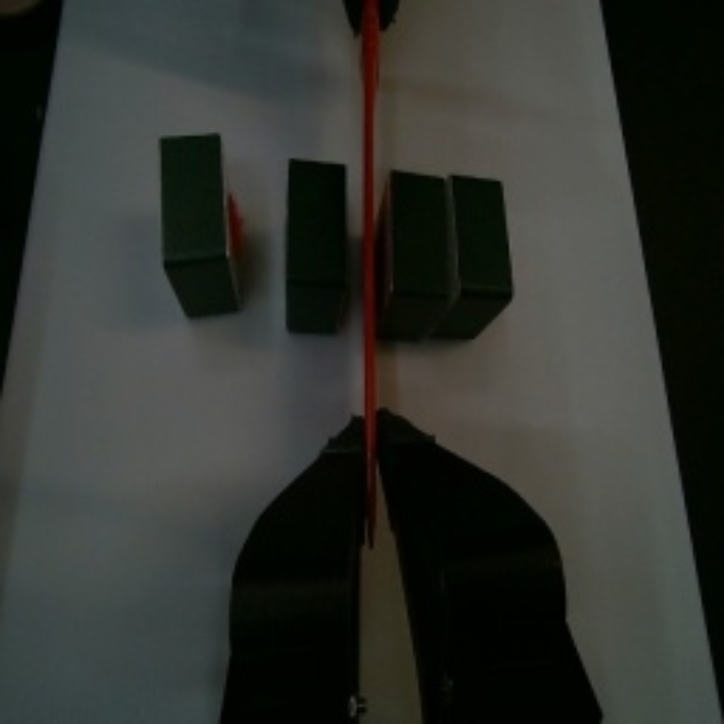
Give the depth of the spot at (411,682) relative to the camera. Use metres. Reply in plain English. I'd estimate 0.144 metres.
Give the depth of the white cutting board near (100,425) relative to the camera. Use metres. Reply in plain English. I'd estimate 0.147 metres.
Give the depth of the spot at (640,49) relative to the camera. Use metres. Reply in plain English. I'd estimate 0.210 metres.
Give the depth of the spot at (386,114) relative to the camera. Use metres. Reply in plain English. I'd estimate 0.185 metres.
